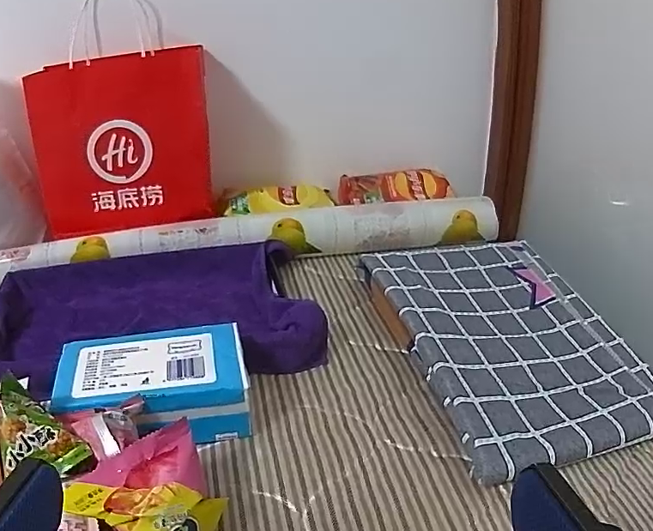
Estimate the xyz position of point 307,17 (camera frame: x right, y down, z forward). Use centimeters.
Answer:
(-2.2, -35.8, 70.4)

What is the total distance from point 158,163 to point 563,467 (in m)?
0.565

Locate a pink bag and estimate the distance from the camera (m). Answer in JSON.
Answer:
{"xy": [160, 501], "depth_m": 0.284}

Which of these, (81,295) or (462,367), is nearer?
(462,367)

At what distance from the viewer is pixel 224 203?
73.6 cm

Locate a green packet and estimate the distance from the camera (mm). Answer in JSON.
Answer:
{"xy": [38, 435], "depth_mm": 302}

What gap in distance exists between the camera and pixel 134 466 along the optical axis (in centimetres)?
31.6

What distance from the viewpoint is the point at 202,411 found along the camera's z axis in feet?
1.260

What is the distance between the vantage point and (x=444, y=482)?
368mm

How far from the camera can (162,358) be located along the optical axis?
0.406 meters

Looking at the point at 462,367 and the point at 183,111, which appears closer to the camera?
the point at 462,367

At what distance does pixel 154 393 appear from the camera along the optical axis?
0.371 meters

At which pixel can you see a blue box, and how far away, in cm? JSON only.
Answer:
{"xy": [153, 381], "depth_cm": 38.1}

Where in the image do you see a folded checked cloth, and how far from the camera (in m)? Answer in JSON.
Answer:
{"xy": [523, 346], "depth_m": 0.491}

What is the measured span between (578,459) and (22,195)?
2.337 ft

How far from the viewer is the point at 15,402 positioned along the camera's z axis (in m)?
0.309

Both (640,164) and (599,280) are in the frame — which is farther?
(599,280)

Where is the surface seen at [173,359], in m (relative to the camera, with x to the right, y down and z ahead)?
(-0.121, 0.074, 0.404)

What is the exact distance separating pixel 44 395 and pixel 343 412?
27.5cm

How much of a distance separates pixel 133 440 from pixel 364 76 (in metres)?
0.622

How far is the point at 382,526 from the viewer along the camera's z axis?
335 mm

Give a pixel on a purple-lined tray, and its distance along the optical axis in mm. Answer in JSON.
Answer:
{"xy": [131, 298], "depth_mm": 590}
